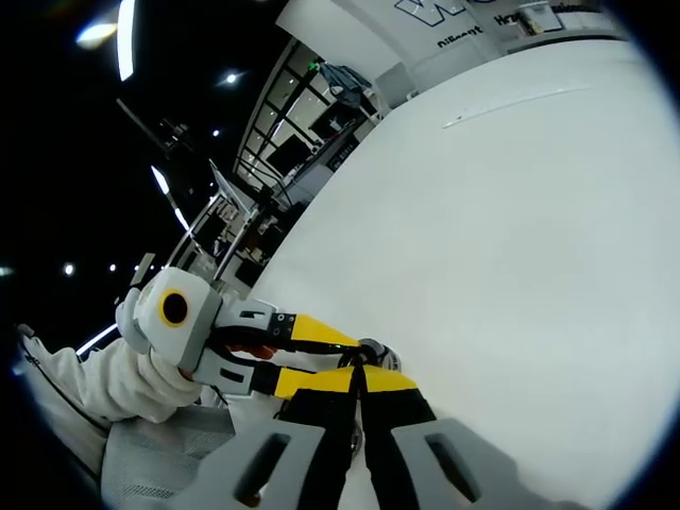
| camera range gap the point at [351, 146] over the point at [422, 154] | 1.771 m. |
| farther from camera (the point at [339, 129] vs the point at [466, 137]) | The point at [339, 129]. |
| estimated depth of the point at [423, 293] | 0.156 m. |
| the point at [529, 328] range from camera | 0.084 m. |
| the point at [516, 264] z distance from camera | 0.111 m. |
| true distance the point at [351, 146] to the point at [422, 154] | 2.039 m. |
